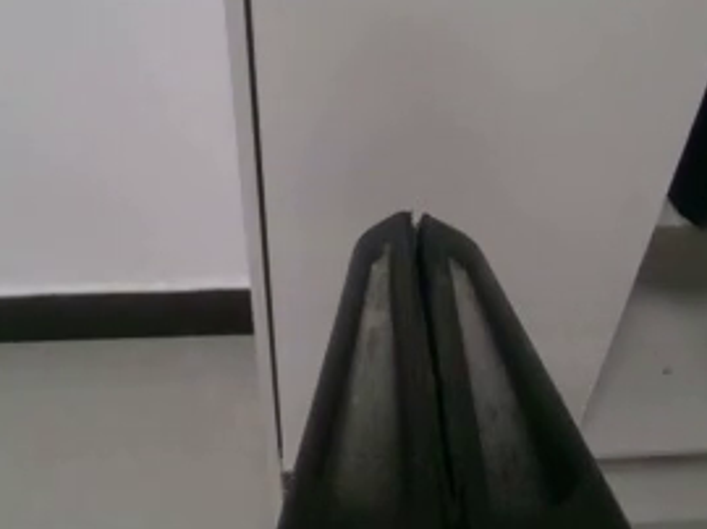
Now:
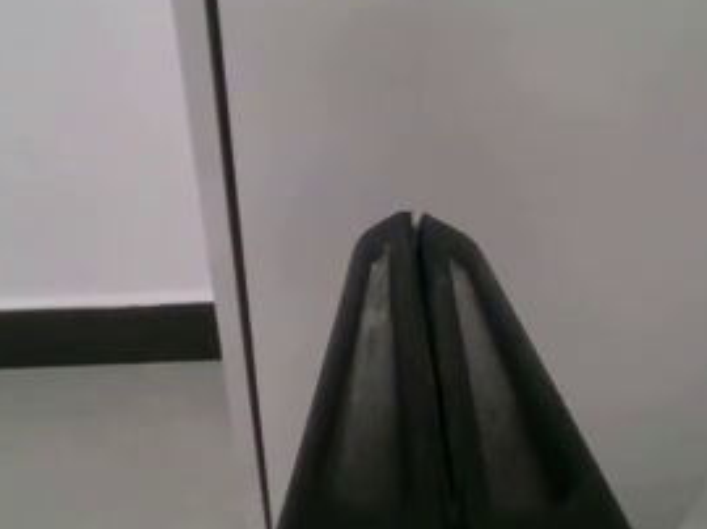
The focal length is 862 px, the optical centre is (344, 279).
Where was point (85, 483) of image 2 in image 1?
[139, 425]
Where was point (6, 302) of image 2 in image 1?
[77, 287]
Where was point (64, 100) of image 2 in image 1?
[135, 138]
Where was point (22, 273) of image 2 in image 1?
[91, 265]
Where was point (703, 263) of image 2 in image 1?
[558, 258]
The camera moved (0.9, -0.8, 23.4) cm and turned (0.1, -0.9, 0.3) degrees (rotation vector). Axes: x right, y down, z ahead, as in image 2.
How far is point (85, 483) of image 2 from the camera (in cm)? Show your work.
Match in image 1: (139, 425)
Lens distortion: small
Without the rotation = (139, 425) rotated by (-0.1, 0.9, -0.3) degrees = (154, 427)
Shift in x = 154 - 85 = 69 px
Pixels from centre = 154 - 344 = -190 px
Depth = (focal length * move right - pixels from centre * move ahead) / shift = (862 * 0.9 - (-190) * 23.4) / 69 = (775.8 - (-4446)) / 69 = 5221.8 / 69 = 75.7 cm
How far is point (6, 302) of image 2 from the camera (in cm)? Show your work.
Match in image 1: (77, 287)
Lens distortion: small
Without the rotation = (77, 287) rotated by (-0.1, 0.9, -0.3) degrees = (92, 290)
Shift in x = 92 - 6 = 86 px
Pixels from centre = 92 - 344 = -252 px
Depth = (focal length * move right - pixels from centre * move ahead) / shift = (862 * 0.9 - (-252) * 23.4) / 86 = (775.8 - (-5896.8)) / 86 = 6672.6 / 86 = 77.6 cm
